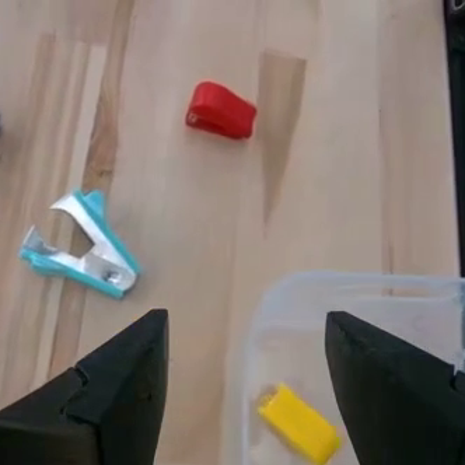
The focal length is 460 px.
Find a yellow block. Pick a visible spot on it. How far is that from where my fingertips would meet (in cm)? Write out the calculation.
Where the fingertips would meet: at (247, 335), depth ≈ 11.0 cm
Yellow block: at (297, 423), depth ≈ 21.3 cm
Forward = object depth - fingertip depth = 21.3 - 11.0 = 10.3 cm
Right of the fingertips ≈ 3.3 cm
Down from the fingertips ≈ 6.0 cm
Distance = √(forward² + right² + down²) = √(10.3² + 3.3² + 6.0²) = 12.4 cm
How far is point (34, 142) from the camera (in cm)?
25.1
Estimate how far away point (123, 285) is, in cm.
22.9
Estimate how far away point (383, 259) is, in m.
0.27
